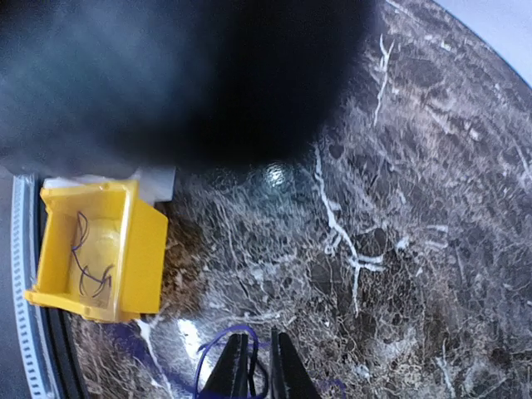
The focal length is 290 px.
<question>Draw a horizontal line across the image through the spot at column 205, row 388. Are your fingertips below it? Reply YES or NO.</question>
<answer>NO.</answer>
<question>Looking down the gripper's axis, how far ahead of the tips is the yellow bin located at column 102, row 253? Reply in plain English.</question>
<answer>The forward offset of the yellow bin located at column 102, row 253 from the gripper's fingertips along the gripper's axis is 0.175 m.</answer>
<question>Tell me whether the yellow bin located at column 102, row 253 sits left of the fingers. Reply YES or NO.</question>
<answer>YES</answer>
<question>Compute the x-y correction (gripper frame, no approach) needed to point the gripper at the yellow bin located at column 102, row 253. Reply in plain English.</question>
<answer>The in-plane displacement from the gripper axis to the yellow bin located at column 102, row 253 amounts to 0.182 m to the left and 0.096 m down.</answer>
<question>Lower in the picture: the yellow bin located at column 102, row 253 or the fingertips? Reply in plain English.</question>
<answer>In the picture, the fingertips appear lower than the yellow bin located at column 102, row 253.</answer>
